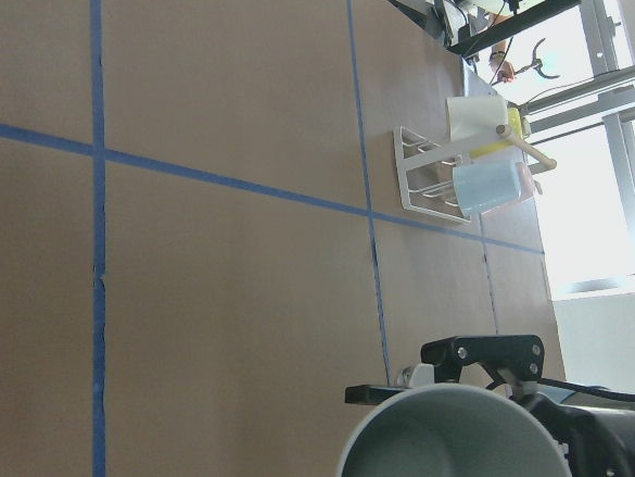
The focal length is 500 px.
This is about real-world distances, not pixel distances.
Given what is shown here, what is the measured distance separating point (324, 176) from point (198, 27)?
227 mm

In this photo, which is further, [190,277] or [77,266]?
[190,277]

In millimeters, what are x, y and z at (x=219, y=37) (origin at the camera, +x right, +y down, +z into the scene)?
(-106, -218, 548)

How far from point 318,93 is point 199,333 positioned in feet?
1.207

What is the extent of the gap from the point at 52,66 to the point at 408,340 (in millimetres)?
553

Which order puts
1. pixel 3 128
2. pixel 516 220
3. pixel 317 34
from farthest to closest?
1. pixel 516 220
2. pixel 317 34
3. pixel 3 128

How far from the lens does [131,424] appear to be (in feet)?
1.279

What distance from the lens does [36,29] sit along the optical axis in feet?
1.283

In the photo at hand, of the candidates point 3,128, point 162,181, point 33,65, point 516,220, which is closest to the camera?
point 3,128

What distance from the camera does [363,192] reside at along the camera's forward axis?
710mm

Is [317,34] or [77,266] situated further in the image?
[317,34]

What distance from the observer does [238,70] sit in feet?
1.836

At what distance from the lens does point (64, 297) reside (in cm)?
37.0

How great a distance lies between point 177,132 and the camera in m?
0.479

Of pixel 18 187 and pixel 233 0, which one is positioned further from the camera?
pixel 233 0

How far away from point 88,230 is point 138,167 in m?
0.075

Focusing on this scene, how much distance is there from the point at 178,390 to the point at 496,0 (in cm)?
113.6

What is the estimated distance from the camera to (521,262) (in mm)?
1175

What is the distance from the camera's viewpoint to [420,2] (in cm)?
109.9

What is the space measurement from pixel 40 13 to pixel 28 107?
0.269ft

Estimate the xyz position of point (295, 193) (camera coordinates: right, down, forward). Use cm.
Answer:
(-2.6, -5.3, 59.7)

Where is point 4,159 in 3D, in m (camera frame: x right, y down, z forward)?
(-0.222, -0.056, 0.356)

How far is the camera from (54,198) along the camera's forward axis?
1.241 ft
